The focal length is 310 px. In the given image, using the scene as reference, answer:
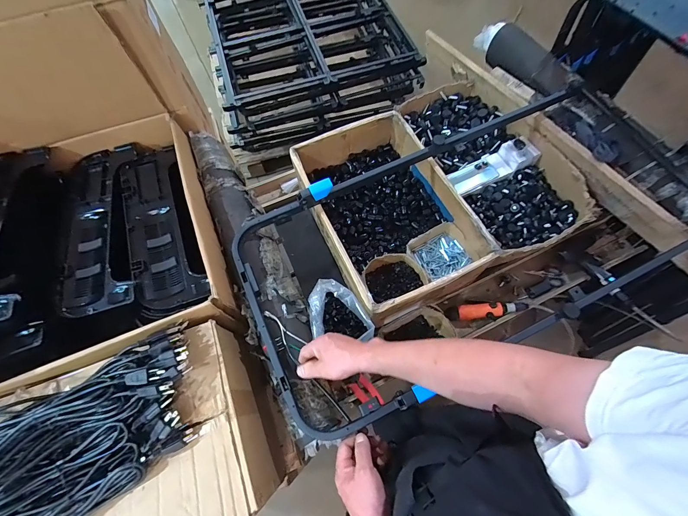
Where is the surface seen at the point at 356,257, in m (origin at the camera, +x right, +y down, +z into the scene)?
(0.036, -0.002, 0.886)

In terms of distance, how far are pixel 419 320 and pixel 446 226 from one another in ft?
0.901

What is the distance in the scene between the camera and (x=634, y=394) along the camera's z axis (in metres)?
0.264

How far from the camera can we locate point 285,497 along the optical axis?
53.57 inches

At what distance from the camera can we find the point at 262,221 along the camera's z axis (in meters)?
0.739

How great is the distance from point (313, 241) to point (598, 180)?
828 mm

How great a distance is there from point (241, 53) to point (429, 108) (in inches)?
54.13

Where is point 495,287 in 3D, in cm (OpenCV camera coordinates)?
(44.6, 8.6, 91.8)

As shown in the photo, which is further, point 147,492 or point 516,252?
point 516,252

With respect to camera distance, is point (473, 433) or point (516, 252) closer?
point (473, 433)

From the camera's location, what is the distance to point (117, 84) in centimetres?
75.3

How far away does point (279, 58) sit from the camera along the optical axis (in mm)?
2037

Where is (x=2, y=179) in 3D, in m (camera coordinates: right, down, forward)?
(-0.785, -0.181, 0.717)

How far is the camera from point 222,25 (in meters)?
2.176

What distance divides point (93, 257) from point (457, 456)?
837 mm

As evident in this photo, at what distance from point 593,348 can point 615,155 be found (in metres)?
0.933

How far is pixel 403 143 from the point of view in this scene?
3.122ft

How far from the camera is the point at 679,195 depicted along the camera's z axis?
0.760 metres

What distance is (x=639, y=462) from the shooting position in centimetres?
22.0

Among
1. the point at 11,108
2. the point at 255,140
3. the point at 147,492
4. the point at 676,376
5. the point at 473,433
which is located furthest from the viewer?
the point at 255,140

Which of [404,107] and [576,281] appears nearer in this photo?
[576,281]

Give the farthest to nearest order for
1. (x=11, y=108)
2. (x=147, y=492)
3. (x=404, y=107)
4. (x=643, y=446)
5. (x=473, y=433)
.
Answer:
(x=404, y=107), (x=11, y=108), (x=147, y=492), (x=473, y=433), (x=643, y=446)

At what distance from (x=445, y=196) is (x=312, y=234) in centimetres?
42.2
